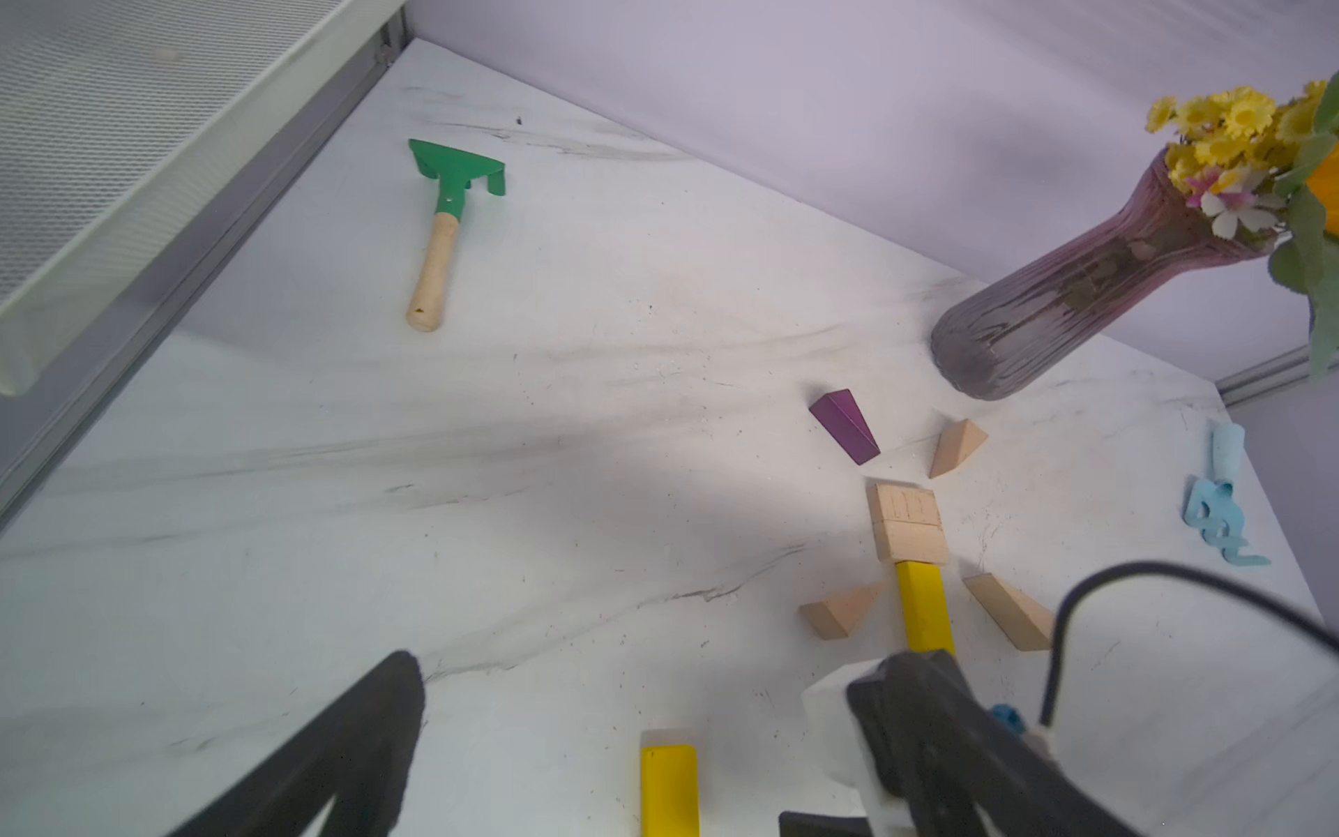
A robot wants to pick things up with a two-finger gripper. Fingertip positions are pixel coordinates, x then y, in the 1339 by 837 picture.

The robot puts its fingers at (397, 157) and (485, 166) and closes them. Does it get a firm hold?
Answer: No

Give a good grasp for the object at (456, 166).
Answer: [[414, 246], [474, 251]]

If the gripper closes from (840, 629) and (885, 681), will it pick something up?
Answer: No

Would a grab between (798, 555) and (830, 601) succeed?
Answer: No

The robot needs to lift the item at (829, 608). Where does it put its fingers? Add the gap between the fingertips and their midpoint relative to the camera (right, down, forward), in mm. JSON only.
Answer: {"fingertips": [[813, 575], [862, 628]], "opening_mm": 47, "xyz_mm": [128, 127, 337]}

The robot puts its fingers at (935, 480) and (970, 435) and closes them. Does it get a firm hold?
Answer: Yes

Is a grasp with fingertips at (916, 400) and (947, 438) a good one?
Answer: No

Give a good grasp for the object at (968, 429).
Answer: [[932, 431], [964, 470]]

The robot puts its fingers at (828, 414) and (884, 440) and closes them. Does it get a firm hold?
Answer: No

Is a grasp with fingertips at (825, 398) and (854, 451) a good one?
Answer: No

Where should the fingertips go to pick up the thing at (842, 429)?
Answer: [[803, 395], [875, 472]]

